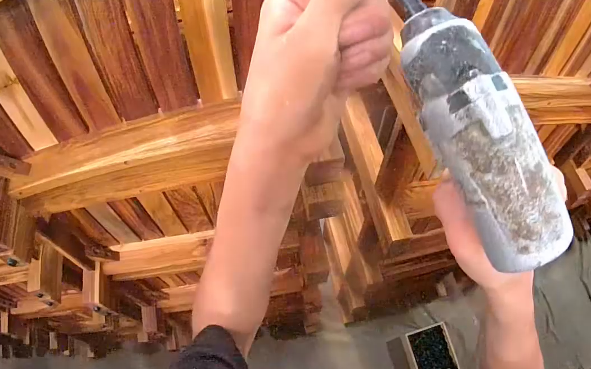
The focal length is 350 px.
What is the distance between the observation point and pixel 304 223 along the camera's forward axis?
2.000 ft

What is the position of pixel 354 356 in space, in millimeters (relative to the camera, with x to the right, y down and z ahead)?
(238, 742, 1351)

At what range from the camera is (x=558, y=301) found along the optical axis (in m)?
1.36

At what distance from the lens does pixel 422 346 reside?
51.15 inches

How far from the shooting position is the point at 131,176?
409 mm

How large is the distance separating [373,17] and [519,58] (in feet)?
1.37

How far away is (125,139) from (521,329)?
1.572 feet

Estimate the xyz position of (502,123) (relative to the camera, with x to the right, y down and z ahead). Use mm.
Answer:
(81, -26, 118)

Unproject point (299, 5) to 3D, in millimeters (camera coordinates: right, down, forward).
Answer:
(-1, -95, 168)

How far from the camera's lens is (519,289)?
195mm

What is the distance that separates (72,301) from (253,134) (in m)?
1.01

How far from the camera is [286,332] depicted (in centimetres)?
143.5

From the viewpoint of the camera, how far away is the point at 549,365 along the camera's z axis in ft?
3.97

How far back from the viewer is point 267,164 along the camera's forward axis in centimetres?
19.5

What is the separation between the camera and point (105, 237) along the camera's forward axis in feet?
1.98
